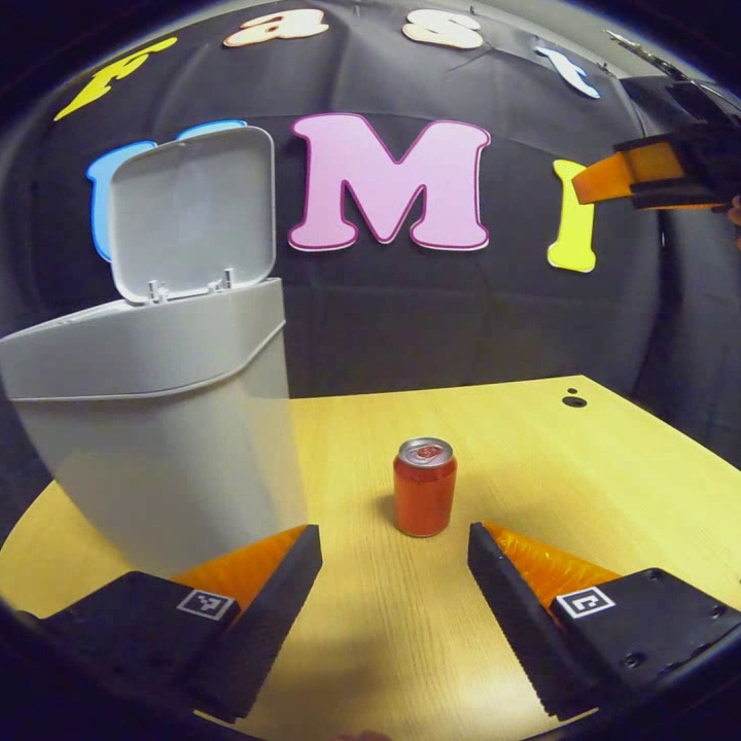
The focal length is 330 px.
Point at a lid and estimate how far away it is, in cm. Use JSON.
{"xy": [193, 186], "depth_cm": 22.3}
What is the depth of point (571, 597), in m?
0.064
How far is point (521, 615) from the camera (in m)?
0.070
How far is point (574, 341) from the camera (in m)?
0.723
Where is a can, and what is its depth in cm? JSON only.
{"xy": [422, 461], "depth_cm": 29.5}
